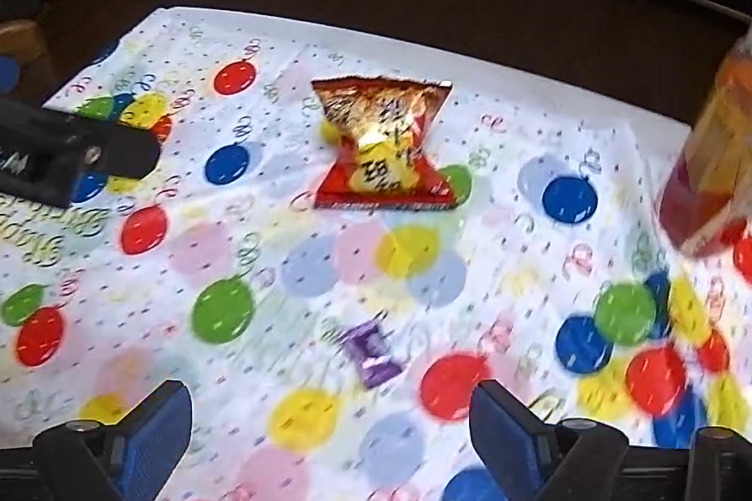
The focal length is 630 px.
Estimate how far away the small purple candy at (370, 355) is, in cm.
42.0
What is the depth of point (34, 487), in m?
0.078
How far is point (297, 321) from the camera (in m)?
0.425
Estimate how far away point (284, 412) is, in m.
0.388
